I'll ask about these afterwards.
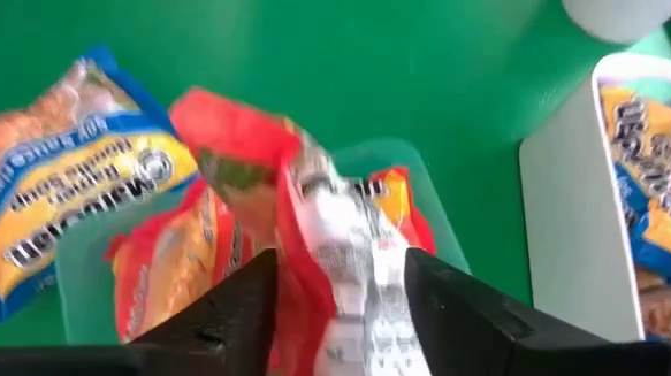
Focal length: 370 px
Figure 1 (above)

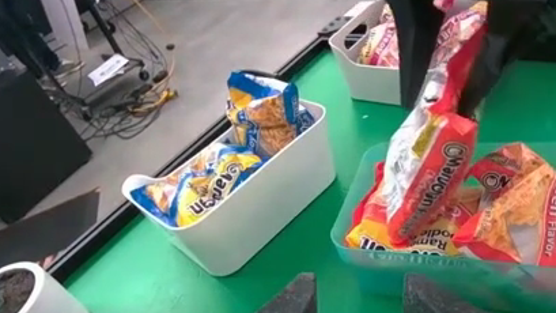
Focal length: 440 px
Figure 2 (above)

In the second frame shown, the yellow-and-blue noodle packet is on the left.
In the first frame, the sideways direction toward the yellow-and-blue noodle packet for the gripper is right.
